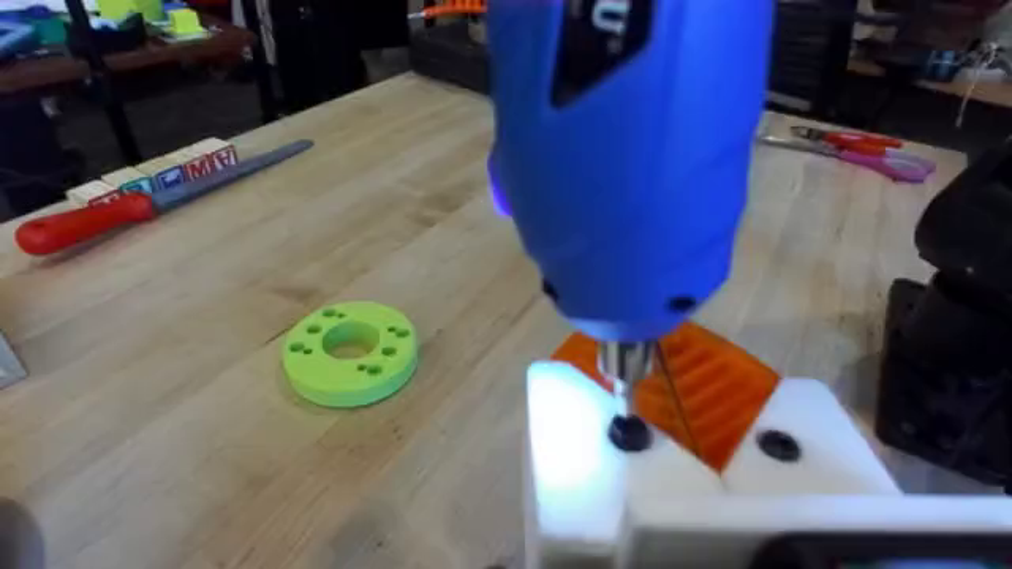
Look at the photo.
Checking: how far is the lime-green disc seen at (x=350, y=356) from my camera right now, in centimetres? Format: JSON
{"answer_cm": 40.0}
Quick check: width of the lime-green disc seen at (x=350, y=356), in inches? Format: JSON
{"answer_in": 3.4}
